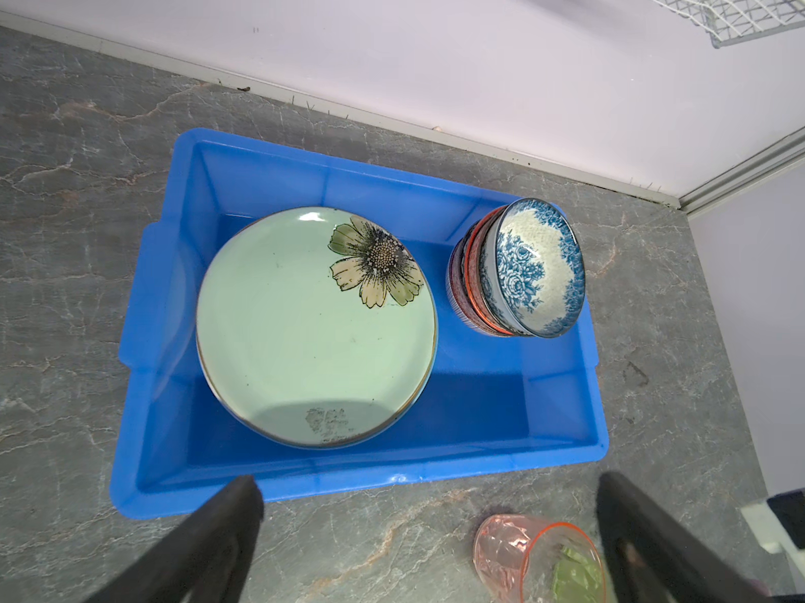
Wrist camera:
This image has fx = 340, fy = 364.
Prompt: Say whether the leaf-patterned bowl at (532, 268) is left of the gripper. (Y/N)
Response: N.

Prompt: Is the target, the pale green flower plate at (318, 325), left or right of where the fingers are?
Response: Left.

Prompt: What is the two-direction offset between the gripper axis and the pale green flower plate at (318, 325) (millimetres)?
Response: Left: 89 mm and down: 70 mm.

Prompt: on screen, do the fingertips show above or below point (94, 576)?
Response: Above.

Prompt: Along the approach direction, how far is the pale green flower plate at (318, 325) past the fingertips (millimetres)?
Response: 206 mm.

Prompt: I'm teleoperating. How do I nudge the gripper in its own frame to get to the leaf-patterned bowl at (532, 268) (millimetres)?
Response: Right: 119 mm, down: 45 mm and forward: 271 mm.

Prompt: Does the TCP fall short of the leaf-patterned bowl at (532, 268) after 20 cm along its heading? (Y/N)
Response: Y.

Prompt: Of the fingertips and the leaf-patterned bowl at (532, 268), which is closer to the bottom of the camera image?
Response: The fingertips.

